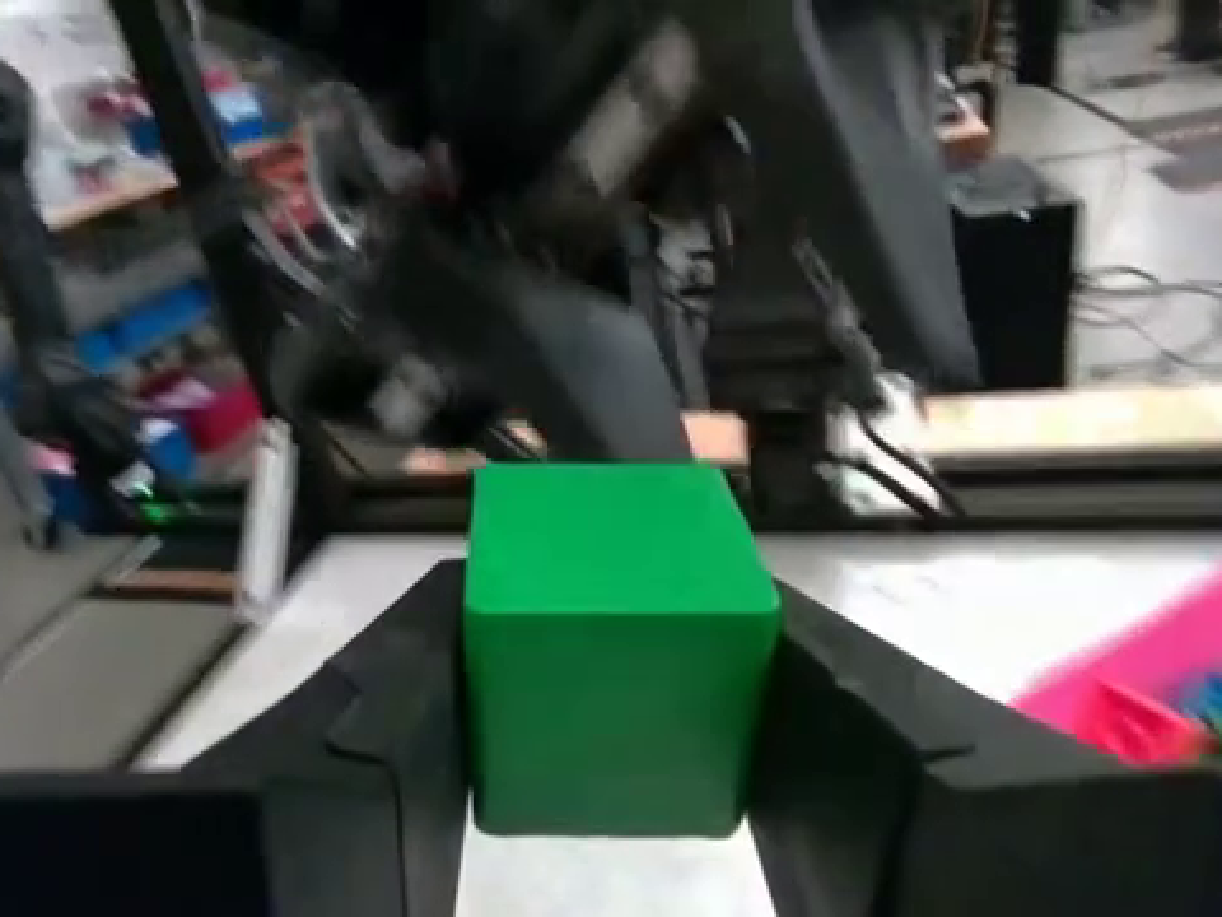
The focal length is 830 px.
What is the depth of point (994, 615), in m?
0.447
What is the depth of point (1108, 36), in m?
4.832
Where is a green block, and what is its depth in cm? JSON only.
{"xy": [622, 594], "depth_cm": 8.0}
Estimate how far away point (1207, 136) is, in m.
3.947
